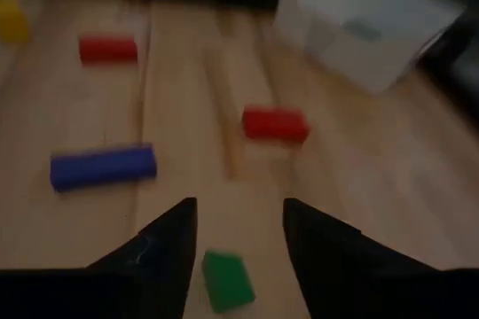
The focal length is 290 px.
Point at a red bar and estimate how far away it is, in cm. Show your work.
Position in the image: (274, 122)
Edge pixels: (241, 120), (310, 129)
Apparent size = sqrt((310 - 241)**2 + (129 - 120)**2) = 70 px
True size ~ 6.6 cm
Depth = focal length * true size / apparent size = 290 * 6.6 / 70 = 27.3 cm
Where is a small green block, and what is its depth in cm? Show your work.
Position in the image: (225, 279)
Edge pixels: (205, 285), (247, 273)
Apparent size = sqrt((247 - 205)**2 + (285 - 273)**2) = 44 px
True size ~ 2.8 cm
Depth = focal length * true size / apparent size = 290 * 2.8 / 44 = 18.5 cm
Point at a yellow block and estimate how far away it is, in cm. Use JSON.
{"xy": [9, 22], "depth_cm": 30.9}
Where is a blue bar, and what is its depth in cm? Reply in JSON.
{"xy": [103, 167], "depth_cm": 21.6}
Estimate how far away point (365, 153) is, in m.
0.285
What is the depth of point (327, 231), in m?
0.076
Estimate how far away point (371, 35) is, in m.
0.315
